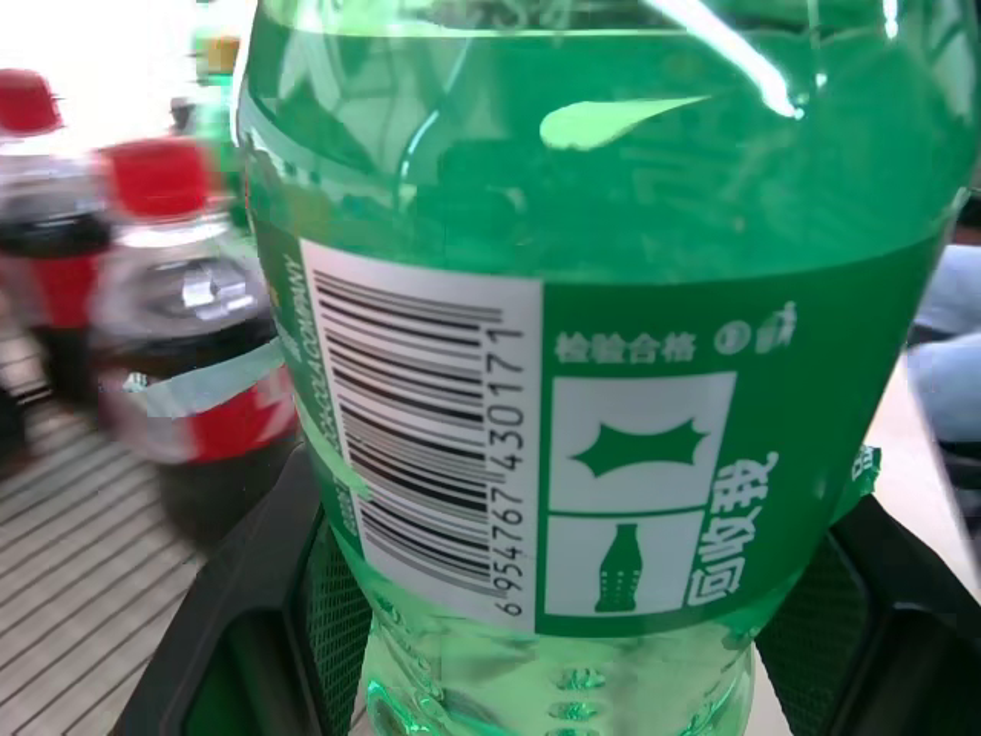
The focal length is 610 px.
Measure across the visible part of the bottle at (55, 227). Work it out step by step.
Real size ≈ 12.6 cm
Endpoints: (55, 108), (55, 396)
Size in the image = 396 − 108 = 288 px
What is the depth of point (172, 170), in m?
0.178
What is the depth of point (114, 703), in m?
0.200
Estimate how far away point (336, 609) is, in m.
0.069
